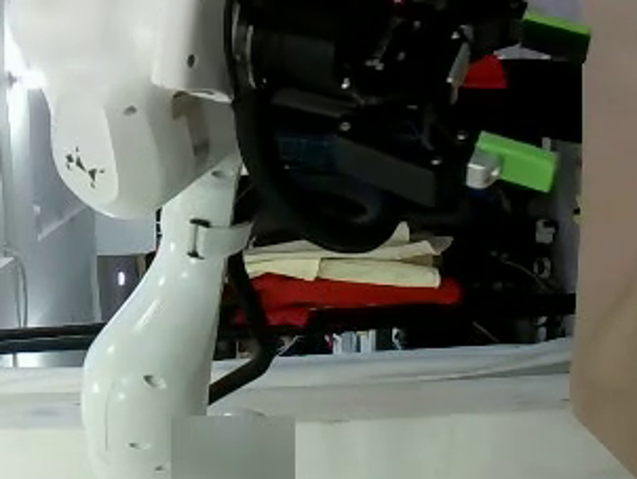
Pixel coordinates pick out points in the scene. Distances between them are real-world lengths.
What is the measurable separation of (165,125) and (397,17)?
0.137m

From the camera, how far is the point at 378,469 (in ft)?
6.164

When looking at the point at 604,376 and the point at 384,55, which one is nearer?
the point at 384,55

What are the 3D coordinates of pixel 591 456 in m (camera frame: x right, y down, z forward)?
(0.764, 0.580, 1.964)

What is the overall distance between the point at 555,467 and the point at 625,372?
4.229ft

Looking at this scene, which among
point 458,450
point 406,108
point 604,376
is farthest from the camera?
point 458,450

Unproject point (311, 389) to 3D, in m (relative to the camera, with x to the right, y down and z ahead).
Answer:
(-0.017, 0.406, 2.060)

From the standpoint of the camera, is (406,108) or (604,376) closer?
(406,108)

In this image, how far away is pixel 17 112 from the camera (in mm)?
4137

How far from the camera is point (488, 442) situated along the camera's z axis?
6.302 ft

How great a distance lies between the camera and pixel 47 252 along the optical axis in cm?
466.0

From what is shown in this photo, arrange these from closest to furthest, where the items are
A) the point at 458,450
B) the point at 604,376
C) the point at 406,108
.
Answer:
the point at 406,108 < the point at 604,376 < the point at 458,450

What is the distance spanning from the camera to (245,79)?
37.7cm

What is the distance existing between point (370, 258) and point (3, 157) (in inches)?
106.66

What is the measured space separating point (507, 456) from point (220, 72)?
177.6cm

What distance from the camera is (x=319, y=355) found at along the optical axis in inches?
92.23

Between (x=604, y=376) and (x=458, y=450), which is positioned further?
(x=458, y=450)

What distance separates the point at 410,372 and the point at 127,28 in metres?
1.916

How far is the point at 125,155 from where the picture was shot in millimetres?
406

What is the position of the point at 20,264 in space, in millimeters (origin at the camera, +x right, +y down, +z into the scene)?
(-1681, 127, 4101)

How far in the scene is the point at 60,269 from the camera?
490.7 cm

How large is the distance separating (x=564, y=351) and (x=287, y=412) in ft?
3.065

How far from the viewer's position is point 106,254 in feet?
19.499
